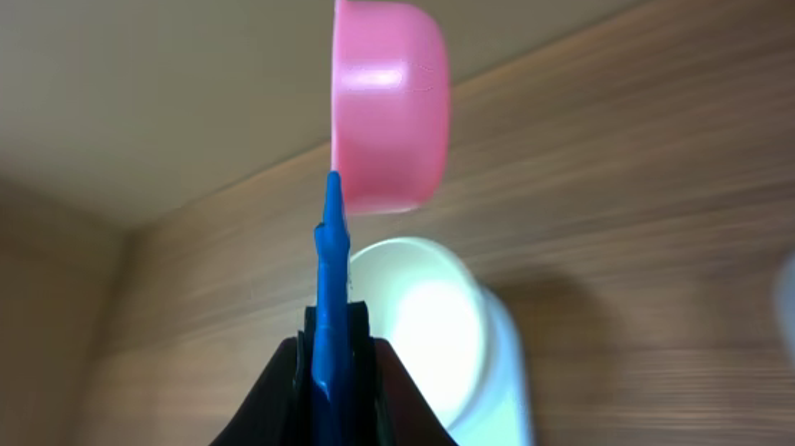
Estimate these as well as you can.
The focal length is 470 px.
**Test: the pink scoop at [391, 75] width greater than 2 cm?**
Yes.

